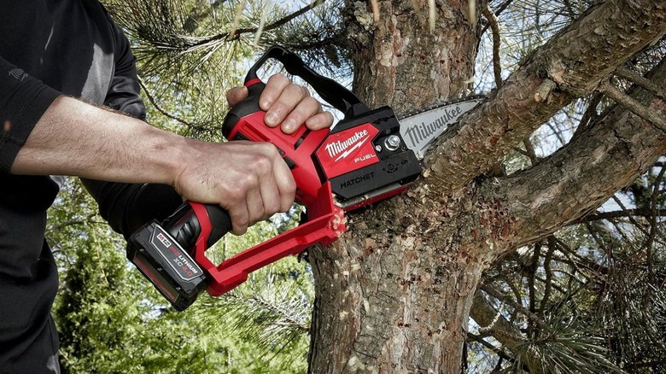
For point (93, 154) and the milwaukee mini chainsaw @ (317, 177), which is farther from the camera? the milwaukee mini chainsaw @ (317, 177)
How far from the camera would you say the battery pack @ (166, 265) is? 0.962 m
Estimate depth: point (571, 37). 0.869 m
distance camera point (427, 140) 1.068 m
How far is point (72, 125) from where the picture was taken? 0.879 m
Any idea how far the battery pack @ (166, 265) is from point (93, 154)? 0.142 m
